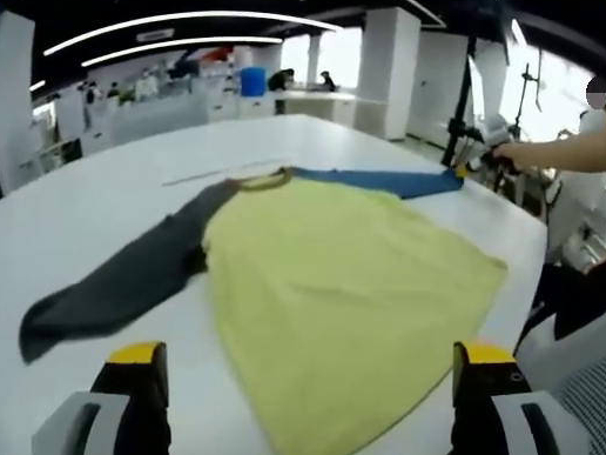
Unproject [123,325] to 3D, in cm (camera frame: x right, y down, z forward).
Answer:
(-18.5, 9.6, 19.3)

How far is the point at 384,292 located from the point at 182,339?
21.0 cm

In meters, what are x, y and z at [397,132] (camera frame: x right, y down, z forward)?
(1.648, -1.696, 3.958)

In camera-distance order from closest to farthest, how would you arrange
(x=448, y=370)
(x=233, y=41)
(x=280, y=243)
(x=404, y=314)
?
(x=448, y=370) < (x=404, y=314) < (x=280, y=243) < (x=233, y=41)

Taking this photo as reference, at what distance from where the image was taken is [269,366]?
0.581 feet

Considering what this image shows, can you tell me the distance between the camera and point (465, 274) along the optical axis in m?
0.275

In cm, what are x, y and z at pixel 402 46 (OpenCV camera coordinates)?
(159.8, -301.8, 307.9)

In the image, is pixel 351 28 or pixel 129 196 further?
pixel 351 28

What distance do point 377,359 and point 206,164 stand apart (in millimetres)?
523

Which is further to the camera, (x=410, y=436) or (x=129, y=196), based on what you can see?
(x=129, y=196)

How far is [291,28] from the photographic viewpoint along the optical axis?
4688 millimetres

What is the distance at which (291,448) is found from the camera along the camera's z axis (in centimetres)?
12.2

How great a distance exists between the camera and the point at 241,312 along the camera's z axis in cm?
21.9

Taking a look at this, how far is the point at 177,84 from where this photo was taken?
4.555 metres

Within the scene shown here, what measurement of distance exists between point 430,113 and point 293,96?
2.939 metres

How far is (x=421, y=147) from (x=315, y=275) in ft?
14.402

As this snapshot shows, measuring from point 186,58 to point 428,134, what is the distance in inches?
218.42

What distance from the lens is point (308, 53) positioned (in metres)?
5.017

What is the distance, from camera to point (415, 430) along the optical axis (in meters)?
0.132

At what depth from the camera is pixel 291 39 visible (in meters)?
5.059

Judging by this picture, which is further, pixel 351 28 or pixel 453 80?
pixel 351 28

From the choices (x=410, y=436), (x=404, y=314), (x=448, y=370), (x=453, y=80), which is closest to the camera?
(x=410, y=436)

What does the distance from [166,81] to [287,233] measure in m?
6.130
